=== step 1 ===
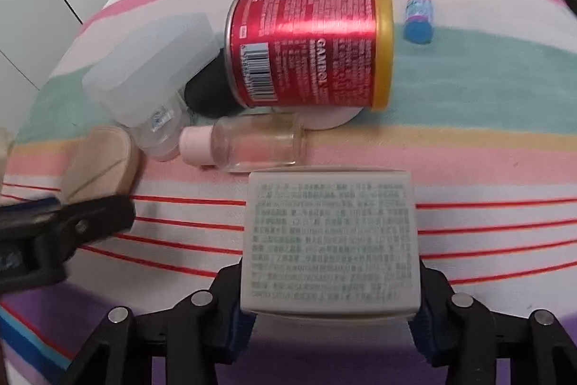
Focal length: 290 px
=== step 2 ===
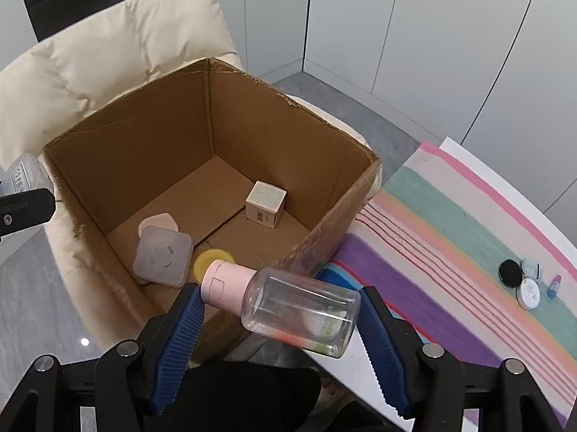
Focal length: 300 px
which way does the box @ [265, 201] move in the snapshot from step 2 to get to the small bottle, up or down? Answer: down
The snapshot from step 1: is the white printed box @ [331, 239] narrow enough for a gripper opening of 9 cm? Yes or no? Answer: yes
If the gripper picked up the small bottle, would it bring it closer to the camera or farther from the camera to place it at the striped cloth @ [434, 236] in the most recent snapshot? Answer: farther
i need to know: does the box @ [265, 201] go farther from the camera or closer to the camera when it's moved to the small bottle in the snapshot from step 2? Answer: closer
